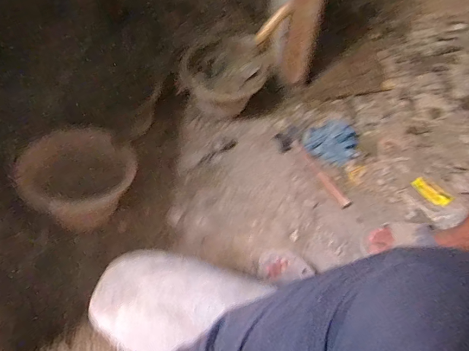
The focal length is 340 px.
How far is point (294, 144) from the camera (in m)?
0.942
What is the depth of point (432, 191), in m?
0.953
